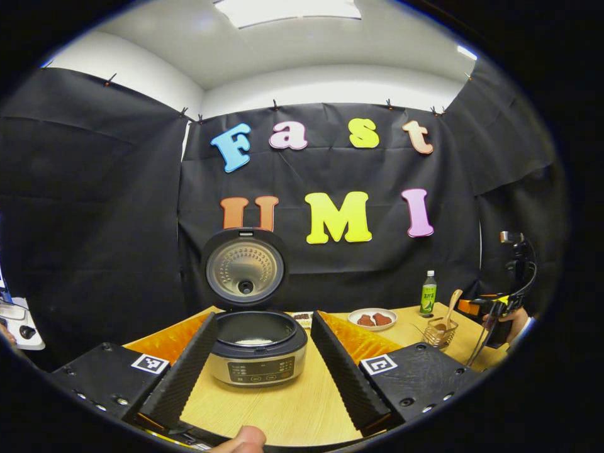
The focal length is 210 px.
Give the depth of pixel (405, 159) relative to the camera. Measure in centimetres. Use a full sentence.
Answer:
Pixel (405, 159) appears at a camera distance of 102.3 centimetres.
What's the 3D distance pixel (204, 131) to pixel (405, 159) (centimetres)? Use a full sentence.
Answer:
In the real scene, pixel (204, 131) and pixel (405, 159) are separated by 133.8 centimetres, point to point.
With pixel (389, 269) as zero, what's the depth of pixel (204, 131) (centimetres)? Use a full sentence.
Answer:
The extra depth of pixel (204, 131) over pixel (389, 269) is 17.3 centimetres.
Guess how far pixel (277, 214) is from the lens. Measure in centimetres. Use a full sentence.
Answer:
The distance between the camera and pixel (277, 214) comes out to 105.4 centimetres.
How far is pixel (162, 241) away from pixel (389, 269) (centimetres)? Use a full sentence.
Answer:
As the crow flies, pixel (162, 241) to pixel (389, 269) is 125.3 centimetres.
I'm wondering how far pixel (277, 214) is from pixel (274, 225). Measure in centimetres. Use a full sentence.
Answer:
As the crow flies, pixel (274, 225) to pixel (277, 214) is 7.1 centimetres.
